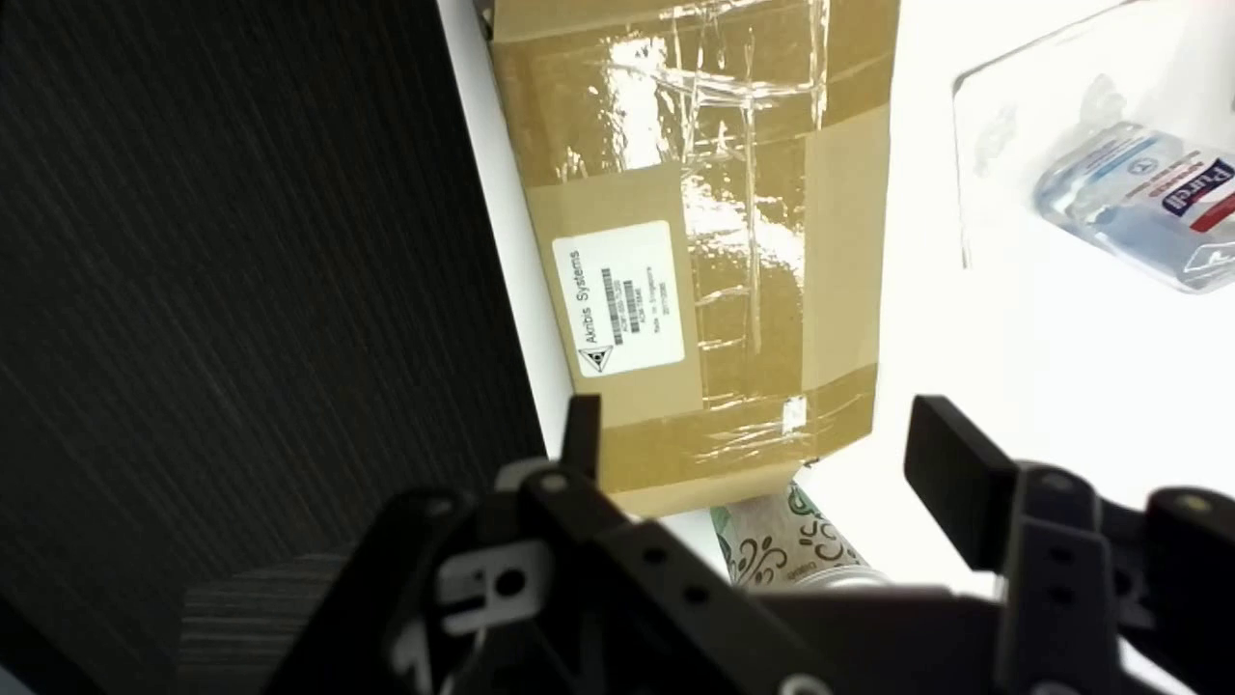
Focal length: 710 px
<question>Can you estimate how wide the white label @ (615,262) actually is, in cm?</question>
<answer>5.2 cm</answer>
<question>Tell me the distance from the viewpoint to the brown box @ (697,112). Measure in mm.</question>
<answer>278 mm</answer>
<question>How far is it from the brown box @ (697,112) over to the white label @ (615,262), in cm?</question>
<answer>7.4 cm</answer>
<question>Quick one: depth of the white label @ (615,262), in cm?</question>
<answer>31.7 cm</answer>
